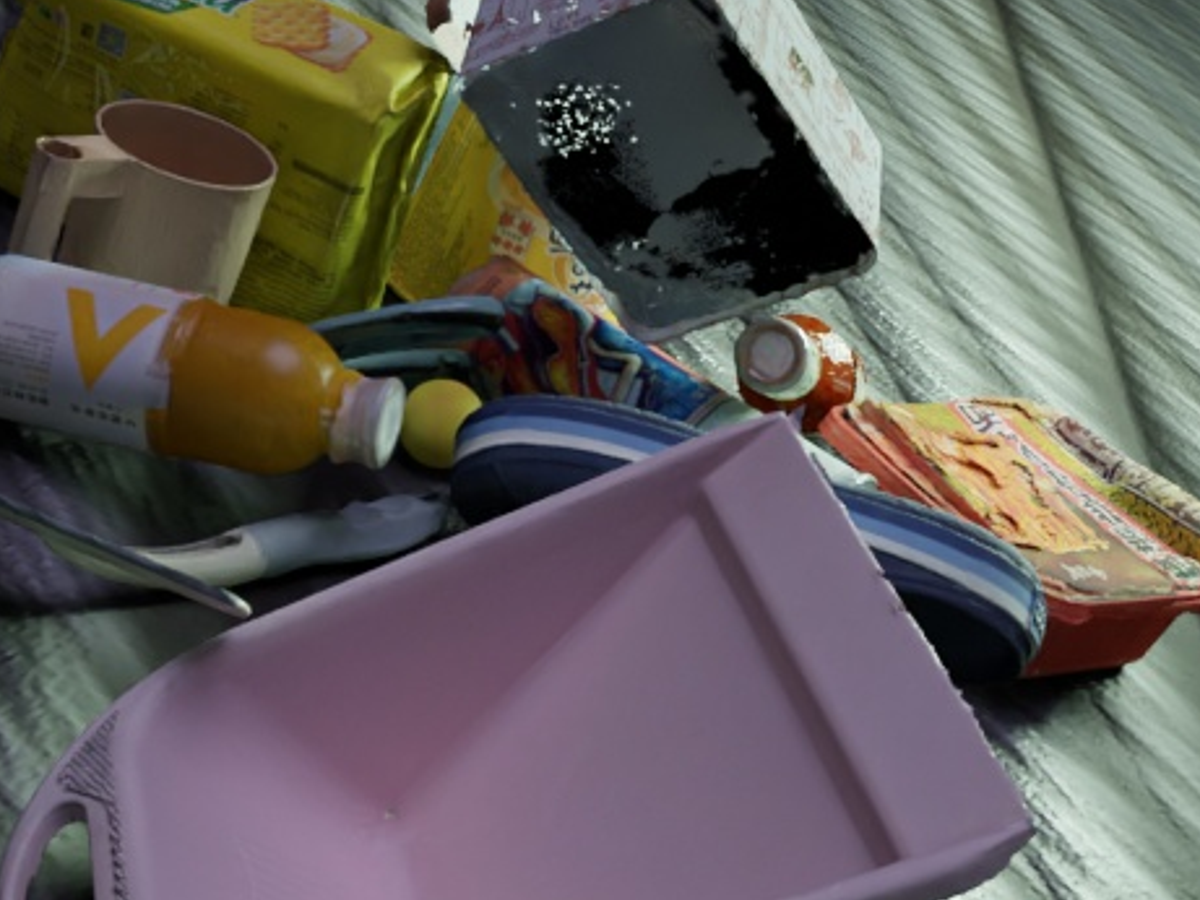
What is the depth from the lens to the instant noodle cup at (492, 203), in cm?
125.6
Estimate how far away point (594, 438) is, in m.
0.94
